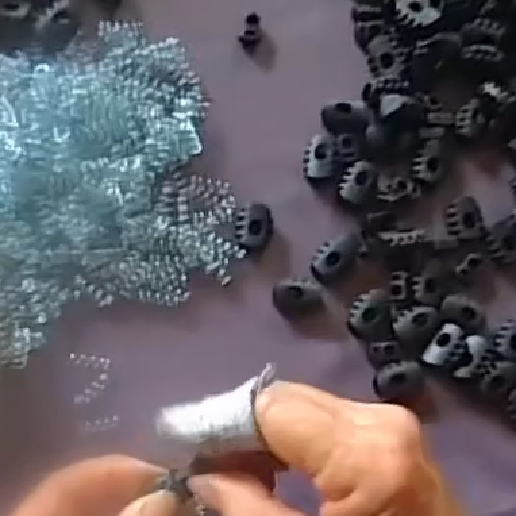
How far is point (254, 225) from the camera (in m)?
0.352
